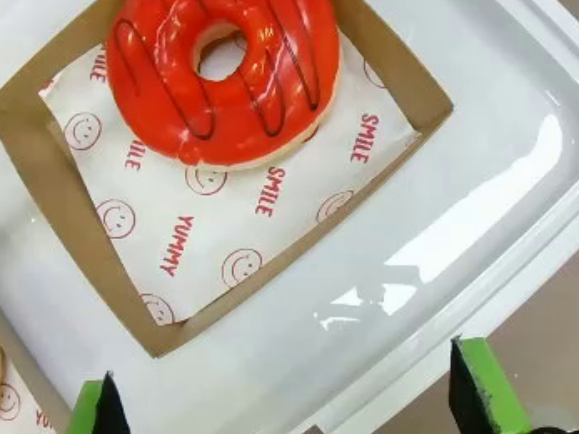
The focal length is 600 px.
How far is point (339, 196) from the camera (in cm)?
24.0
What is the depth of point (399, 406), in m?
0.205
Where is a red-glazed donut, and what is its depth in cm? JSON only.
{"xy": [236, 121], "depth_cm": 21.7}
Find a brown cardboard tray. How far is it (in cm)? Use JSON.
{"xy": [32, 136], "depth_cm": 25.1}
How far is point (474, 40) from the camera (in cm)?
23.7
